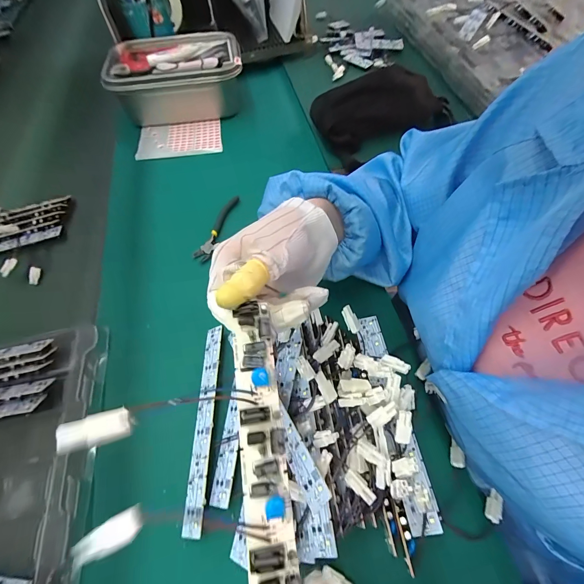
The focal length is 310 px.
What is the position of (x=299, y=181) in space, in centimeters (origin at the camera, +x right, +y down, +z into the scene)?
(0.7, -10.6, 29.3)

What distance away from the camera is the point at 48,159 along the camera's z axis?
2.470 ft

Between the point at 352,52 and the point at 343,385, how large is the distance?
73.7cm

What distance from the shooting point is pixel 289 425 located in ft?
0.837

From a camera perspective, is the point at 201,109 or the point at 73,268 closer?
the point at 73,268

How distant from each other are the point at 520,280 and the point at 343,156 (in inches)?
15.55

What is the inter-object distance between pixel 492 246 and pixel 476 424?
0.120m

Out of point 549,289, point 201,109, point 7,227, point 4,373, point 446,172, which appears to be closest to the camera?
point 549,289

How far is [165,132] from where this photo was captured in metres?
0.588

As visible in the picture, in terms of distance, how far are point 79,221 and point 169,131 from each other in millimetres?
241

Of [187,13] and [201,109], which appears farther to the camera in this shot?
[187,13]

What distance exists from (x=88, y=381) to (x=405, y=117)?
577mm

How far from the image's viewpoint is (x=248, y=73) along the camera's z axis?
0.658 meters

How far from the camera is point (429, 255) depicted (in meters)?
0.307

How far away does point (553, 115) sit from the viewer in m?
0.197

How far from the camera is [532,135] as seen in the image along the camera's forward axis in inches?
8.33

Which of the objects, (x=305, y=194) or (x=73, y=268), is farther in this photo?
(x=73, y=268)

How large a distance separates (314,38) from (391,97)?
366 millimetres

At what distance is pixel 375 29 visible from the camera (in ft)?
2.243

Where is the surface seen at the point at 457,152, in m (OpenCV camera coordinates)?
(0.152, -0.129, 0.281)

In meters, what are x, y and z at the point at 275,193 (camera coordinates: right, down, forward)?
(-0.016, -0.097, 0.301)

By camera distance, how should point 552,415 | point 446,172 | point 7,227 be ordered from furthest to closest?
point 7,227, point 446,172, point 552,415

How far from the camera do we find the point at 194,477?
28.1 centimetres
